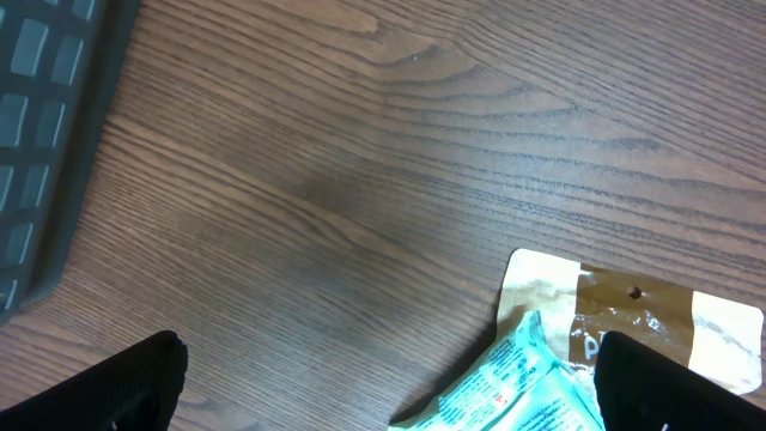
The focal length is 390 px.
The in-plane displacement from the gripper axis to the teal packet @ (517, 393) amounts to 7.8 cm to the right and 11.7 cm down.
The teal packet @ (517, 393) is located 16.5 cm from the end effector's fingertips.
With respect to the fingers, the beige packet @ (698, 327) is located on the right.
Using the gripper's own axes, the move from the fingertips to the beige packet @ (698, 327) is 19.5 cm to the right, 9.4 cm down and 11.3 cm forward.
